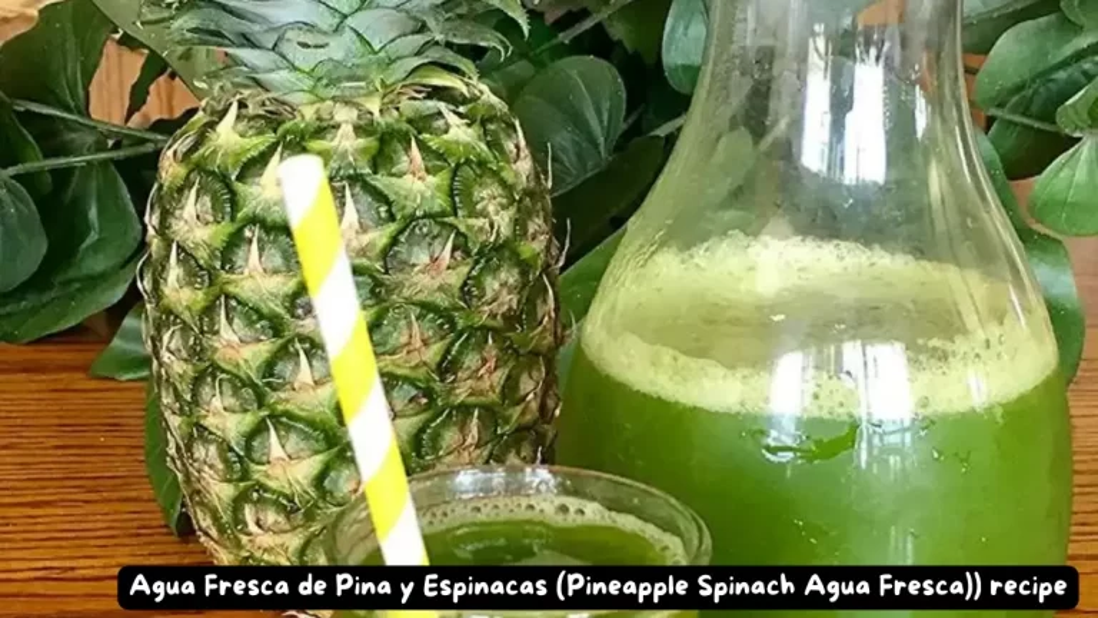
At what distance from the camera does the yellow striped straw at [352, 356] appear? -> Around 50.3 centimetres.
